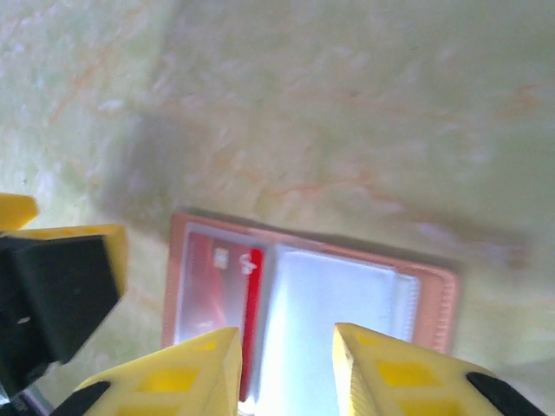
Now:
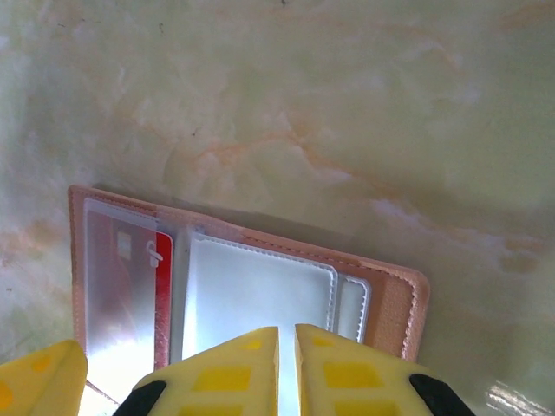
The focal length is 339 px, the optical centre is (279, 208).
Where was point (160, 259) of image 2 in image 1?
[254, 267]
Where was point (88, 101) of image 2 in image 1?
[190, 150]
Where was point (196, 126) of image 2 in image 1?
[284, 172]
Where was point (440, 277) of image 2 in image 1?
[465, 274]
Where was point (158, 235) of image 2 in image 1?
[252, 250]
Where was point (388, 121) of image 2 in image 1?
[427, 172]
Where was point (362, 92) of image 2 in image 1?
[409, 153]
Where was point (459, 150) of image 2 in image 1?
[475, 191]
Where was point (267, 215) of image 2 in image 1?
[339, 234]
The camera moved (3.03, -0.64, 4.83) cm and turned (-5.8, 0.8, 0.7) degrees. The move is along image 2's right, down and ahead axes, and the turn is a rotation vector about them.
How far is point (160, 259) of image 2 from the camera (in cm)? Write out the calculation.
In image 1: (254, 267)
Lens distortion: small
Corrected for the turn = (254, 267) rotated by (5.8, -0.8, -0.7) degrees = (250, 233)
Disparity in x = 250 − 160 = 90 px
Pixels from centre = 250 − 279 = -29 px
Depth = (focal length × move right − pixels from centre × move ahead) / disparity = (339 × 3.03 − (-29) × 4.83) / 90 = (1027.17 − (-140.07)) / 90 = 1167.24 / 90 = 13.0 cm
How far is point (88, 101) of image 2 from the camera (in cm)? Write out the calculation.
In image 1: (190, 150)
Lens distortion: small
Corrected for the turn = (190, 150) rotated by (5.8, -0.8, -0.7) degrees = (182, 115)
Disparity in x = 182 − 88 = 94 px
Pixels from centre = 182 − 279 = -97 px
Depth = (focal length × move right − pixels from centre × move ahead) / disparity = (339 × 3.03 − (-97) × 4.83) / 94 = (1027.17 − (-468.51)) / 94 = 1495.68 / 94 = 15.9 cm
